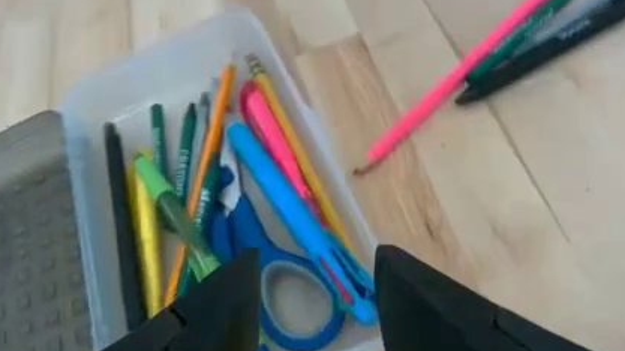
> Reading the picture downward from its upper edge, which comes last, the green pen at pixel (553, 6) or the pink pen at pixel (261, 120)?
the pink pen
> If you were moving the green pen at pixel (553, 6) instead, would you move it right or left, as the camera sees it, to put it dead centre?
left
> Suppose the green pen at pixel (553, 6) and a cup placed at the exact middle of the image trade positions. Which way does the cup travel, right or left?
right
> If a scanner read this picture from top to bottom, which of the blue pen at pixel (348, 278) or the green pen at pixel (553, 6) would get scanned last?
the blue pen
